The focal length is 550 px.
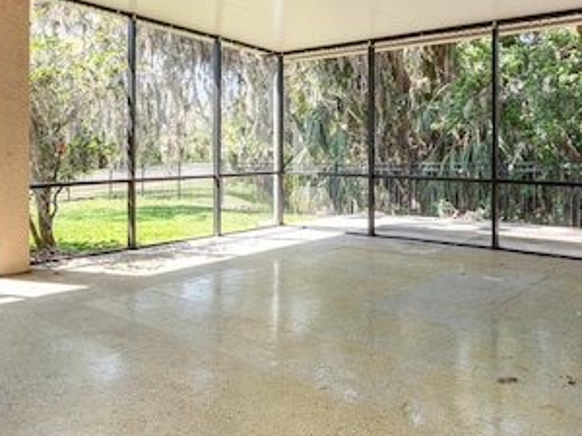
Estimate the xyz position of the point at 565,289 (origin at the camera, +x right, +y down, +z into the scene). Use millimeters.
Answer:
(2457, 614, 5311)

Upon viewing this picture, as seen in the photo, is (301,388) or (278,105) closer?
(301,388)

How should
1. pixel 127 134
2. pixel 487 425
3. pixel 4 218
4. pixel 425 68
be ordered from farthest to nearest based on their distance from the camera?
pixel 425 68, pixel 127 134, pixel 4 218, pixel 487 425

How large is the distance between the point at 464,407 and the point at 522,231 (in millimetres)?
6200

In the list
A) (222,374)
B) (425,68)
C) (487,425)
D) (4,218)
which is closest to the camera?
(487,425)

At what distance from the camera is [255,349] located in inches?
143

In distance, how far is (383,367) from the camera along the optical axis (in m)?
3.41

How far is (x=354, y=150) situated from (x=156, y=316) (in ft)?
21.6

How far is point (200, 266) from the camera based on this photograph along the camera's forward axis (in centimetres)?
609

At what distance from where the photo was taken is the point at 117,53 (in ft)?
21.9

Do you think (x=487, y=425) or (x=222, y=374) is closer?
(x=487, y=425)

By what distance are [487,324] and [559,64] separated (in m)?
6.49

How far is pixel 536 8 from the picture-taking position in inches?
255

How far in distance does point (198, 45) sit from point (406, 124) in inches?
169

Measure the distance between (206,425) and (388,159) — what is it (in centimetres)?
742

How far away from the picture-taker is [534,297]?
16.5ft

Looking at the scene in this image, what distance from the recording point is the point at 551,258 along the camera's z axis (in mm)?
6694

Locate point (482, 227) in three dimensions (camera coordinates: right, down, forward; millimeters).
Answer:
(2912, 103, 8848)

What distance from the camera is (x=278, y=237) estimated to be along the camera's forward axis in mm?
8213

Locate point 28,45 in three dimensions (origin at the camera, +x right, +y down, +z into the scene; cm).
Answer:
(-270, -177, 534)

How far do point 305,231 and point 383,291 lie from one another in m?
3.63

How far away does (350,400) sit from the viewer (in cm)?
296
